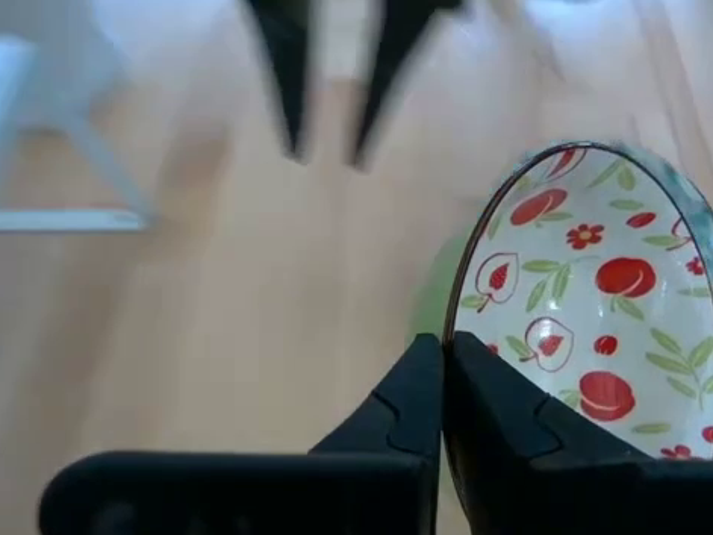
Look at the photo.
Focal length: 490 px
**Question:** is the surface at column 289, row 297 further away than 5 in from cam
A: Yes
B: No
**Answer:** A

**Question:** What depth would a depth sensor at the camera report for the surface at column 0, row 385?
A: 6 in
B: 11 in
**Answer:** B

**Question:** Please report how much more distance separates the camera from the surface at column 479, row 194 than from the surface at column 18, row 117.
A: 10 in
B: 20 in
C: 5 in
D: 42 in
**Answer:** C

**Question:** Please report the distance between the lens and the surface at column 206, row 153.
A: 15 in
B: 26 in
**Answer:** A

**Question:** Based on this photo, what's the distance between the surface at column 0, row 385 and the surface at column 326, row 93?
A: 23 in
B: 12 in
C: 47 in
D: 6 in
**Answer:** B

